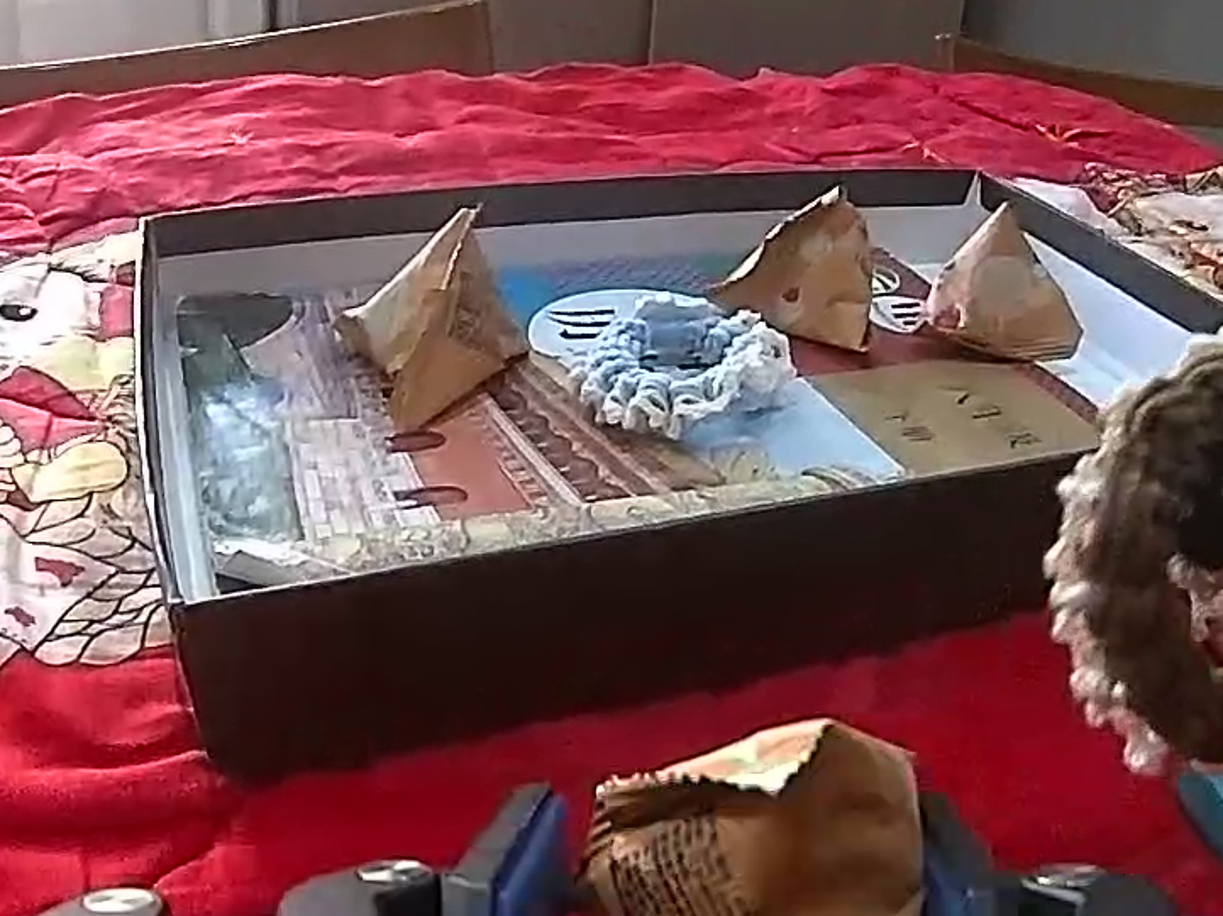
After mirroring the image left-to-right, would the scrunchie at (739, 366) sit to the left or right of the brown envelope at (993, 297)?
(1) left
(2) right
2
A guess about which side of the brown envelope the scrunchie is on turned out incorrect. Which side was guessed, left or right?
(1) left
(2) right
2
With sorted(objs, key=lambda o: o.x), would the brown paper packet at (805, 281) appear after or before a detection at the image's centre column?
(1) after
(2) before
1
